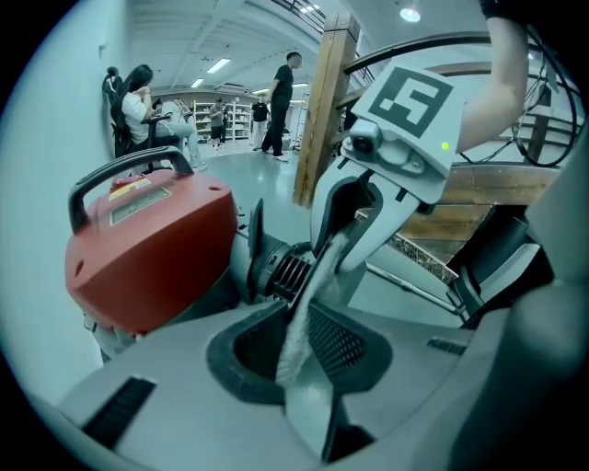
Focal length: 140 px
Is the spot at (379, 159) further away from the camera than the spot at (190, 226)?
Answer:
yes
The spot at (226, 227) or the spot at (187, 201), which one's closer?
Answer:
spot at (187, 201)
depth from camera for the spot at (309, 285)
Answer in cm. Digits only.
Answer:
11.4
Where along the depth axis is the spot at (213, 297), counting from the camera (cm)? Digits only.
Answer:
10.9
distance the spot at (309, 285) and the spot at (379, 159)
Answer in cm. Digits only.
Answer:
12.8
